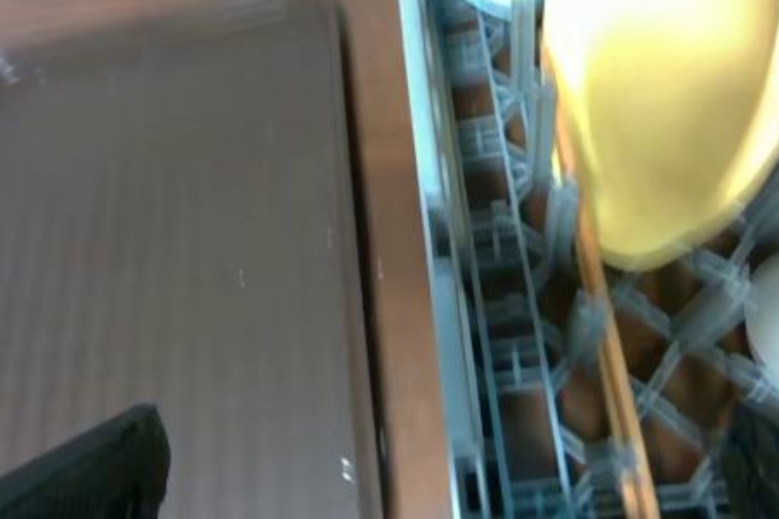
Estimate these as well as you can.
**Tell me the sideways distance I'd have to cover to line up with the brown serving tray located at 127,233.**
Left: 0.197 m.

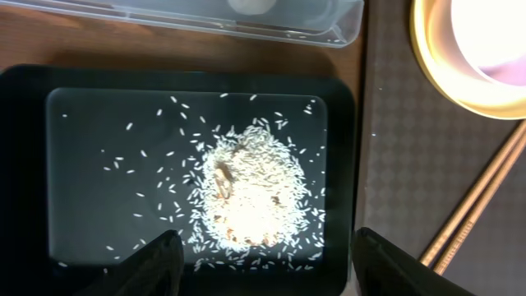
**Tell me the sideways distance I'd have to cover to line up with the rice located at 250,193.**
Left: 0.013 m.

